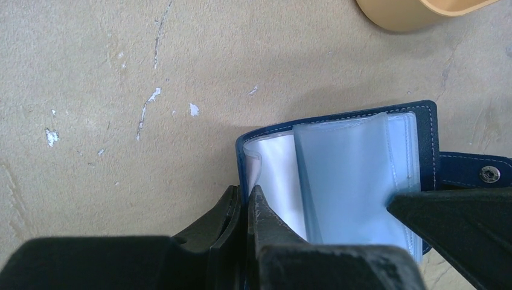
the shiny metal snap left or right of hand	right
